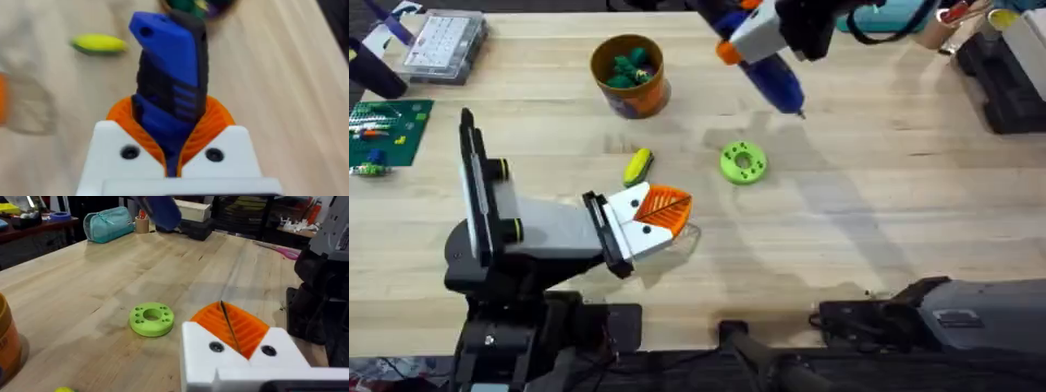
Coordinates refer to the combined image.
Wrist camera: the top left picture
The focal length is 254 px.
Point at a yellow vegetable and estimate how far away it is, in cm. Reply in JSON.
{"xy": [99, 44], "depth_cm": 43.9}
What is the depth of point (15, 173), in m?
0.412
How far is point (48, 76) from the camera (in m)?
0.438
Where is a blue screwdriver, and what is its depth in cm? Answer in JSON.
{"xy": [168, 79], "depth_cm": 14.8}
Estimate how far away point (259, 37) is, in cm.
51.1
